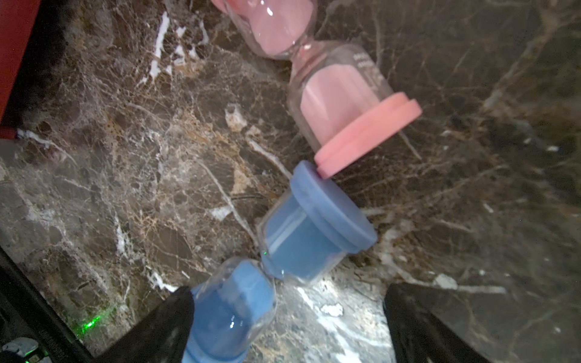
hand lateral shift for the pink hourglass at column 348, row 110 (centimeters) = right: 2
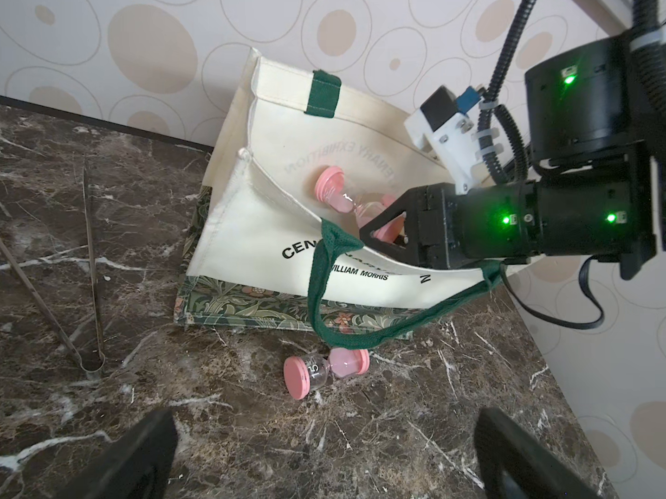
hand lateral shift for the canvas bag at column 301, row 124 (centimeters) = left: 2
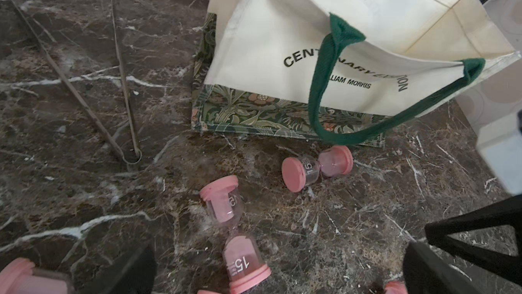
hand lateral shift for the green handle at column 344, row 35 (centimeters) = right: 5
